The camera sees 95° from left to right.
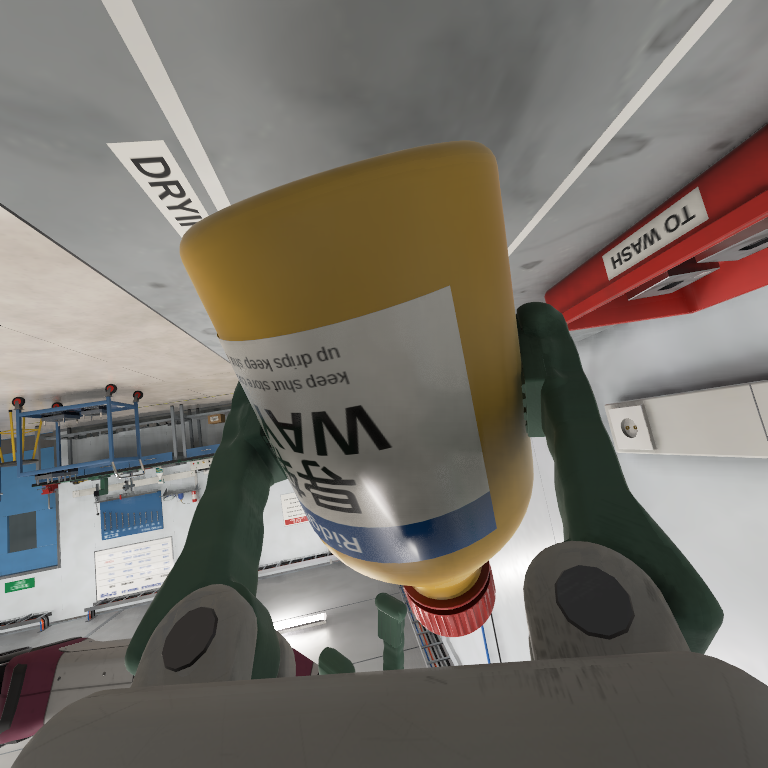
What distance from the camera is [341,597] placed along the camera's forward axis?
4410 millimetres

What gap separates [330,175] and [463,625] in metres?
0.164

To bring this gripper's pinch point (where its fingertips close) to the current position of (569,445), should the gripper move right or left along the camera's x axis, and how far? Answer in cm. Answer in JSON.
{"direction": "right", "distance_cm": 3.5}

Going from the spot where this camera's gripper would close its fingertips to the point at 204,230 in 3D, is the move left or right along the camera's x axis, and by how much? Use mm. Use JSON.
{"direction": "left", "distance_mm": 38}

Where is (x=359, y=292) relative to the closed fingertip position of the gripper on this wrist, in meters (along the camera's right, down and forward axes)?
(-0.008, -0.011, -0.071)

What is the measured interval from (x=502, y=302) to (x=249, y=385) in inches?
2.52

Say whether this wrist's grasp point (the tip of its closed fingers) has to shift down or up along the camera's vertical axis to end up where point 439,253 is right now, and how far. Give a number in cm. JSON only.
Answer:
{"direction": "up", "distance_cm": 1.9}

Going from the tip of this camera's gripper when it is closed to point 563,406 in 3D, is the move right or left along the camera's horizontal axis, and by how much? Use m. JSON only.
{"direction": "right", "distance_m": 0.039}

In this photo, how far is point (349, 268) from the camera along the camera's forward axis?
0.063 metres

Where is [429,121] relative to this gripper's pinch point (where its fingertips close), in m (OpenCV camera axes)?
(0.017, -0.115, 0.025)

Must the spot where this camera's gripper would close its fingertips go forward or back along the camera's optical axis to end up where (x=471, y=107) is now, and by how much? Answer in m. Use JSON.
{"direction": "forward", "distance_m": 0.021}

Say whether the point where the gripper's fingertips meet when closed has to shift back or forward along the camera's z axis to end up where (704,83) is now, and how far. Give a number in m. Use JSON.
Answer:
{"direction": "forward", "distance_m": 0.030}

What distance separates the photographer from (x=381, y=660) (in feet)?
9.945

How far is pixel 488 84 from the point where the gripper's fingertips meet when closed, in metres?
0.128

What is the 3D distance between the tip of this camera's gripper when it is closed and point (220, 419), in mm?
6015

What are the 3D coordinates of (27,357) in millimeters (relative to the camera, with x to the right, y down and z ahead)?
(-2563, -191, 2525)

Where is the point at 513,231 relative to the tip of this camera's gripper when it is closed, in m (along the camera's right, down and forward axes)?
(0.096, -0.112, 0.135)

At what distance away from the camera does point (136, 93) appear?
12.8 centimetres

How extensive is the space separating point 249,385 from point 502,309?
0.064 meters

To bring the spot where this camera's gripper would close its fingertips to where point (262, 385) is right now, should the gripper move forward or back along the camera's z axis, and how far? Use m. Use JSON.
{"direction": "back", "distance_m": 0.055}
